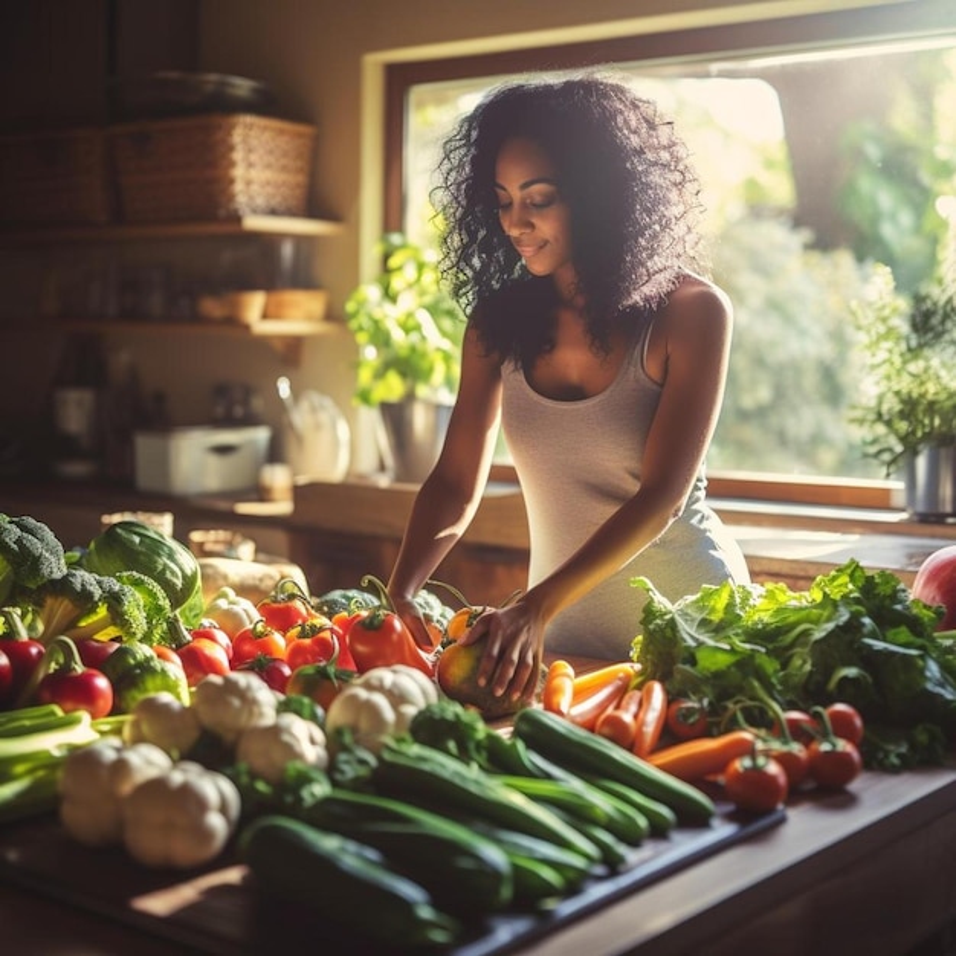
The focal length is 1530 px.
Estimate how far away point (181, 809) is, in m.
1.300
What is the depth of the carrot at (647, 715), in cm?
167.5
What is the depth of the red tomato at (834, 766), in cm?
157.1
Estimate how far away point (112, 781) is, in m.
1.354
